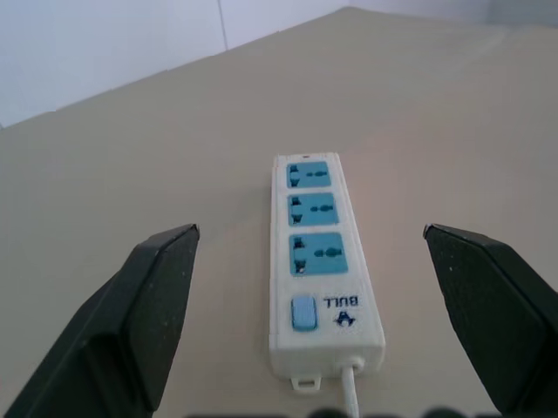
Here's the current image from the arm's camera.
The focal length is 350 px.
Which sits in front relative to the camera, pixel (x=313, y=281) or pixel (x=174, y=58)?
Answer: pixel (x=313, y=281)
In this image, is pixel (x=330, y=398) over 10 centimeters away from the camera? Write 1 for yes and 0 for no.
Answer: 1
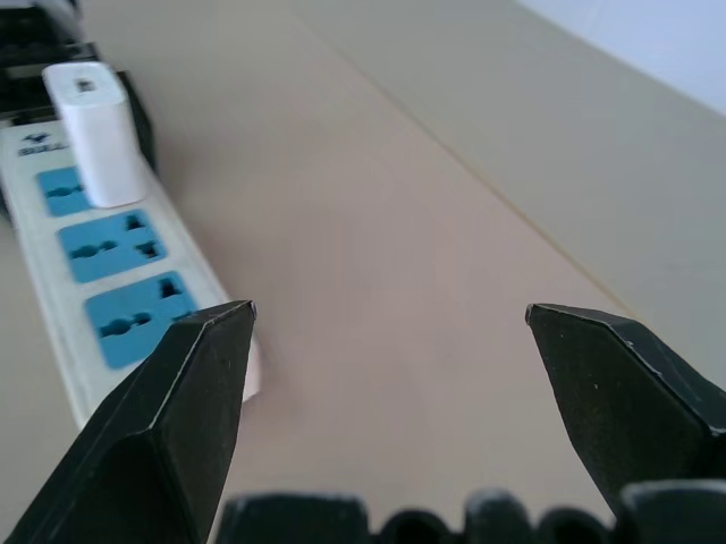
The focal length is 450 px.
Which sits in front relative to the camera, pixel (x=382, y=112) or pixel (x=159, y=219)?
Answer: pixel (x=159, y=219)
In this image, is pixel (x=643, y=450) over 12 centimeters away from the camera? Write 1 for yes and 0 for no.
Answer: 0
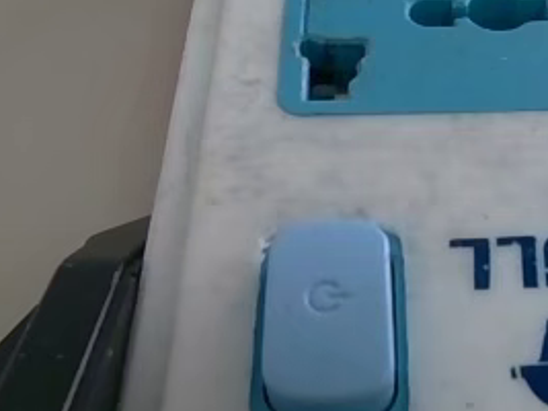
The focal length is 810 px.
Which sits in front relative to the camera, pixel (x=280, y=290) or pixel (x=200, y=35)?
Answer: pixel (x=280, y=290)
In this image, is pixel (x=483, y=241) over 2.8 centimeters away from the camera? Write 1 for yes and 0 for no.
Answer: 1
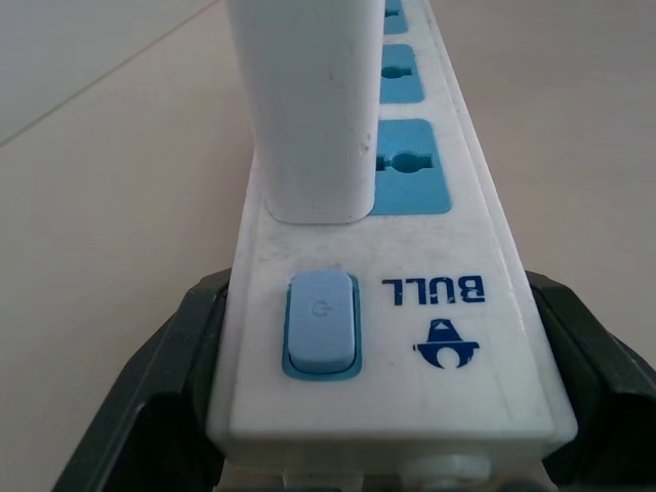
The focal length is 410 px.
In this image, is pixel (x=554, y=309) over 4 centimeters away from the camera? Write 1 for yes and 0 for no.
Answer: 1
